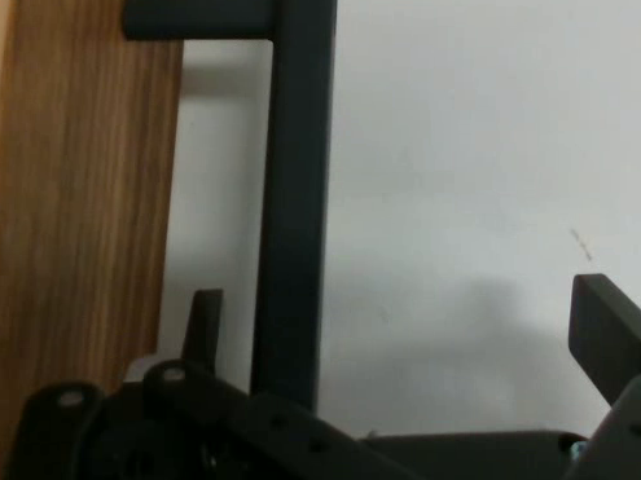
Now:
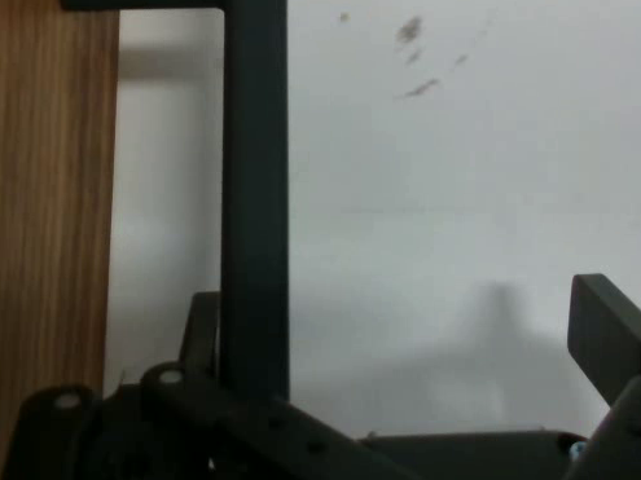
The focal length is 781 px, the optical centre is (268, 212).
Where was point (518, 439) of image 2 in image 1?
on the gripper
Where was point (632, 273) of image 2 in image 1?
out of view
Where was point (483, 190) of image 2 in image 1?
out of view
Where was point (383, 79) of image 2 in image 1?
out of view
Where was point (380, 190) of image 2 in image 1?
out of view
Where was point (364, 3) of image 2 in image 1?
out of view
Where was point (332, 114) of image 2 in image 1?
out of view
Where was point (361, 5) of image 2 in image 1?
out of view
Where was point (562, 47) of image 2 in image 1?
out of view
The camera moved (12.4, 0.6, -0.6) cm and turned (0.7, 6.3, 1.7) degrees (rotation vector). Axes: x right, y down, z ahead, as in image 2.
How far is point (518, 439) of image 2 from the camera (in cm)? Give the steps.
In image 1: it moves with the camera, so can't triangulate
Depth by eye: about 11.6 cm
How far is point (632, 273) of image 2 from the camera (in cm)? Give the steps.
In image 1: out of view, so can't triangulate
Depth by eye: about 22.2 cm
